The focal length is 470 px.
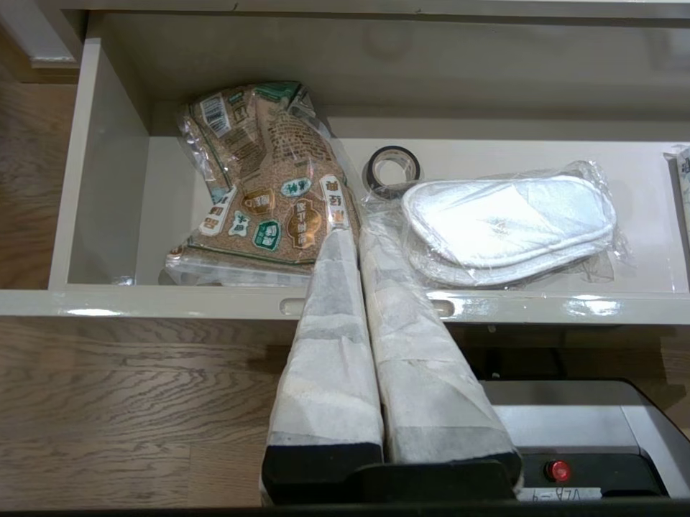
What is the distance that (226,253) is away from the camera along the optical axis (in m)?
0.479

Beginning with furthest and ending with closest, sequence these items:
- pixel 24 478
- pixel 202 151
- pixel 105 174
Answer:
pixel 24 478 > pixel 202 151 > pixel 105 174

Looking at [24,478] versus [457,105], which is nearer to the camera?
[457,105]

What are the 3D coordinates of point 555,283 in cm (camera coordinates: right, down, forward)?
(24.9, 3.1, 57.0)

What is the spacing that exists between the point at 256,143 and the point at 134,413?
626 mm

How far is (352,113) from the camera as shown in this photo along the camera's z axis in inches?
24.30

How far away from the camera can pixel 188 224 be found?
0.563 metres

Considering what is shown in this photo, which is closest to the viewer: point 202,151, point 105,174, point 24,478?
point 105,174

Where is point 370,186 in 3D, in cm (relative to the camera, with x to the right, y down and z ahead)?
(3.1, -9.0, 59.2)

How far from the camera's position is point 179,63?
0.515m

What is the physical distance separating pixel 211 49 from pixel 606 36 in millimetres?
402

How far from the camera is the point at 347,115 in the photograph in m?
0.617

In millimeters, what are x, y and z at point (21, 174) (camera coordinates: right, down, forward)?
(-716, -187, 985)

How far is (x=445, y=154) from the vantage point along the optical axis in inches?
24.13

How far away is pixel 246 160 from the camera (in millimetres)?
554

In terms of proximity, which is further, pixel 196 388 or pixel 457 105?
pixel 196 388

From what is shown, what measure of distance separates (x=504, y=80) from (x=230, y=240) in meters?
0.369

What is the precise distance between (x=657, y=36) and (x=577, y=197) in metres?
0.172

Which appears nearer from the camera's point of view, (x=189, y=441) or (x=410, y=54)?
(x=410, y=54)

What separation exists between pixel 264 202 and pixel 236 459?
578 mm

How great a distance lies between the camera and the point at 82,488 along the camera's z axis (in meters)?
0.829

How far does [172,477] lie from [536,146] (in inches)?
32.57

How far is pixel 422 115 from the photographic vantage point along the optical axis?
623 mm
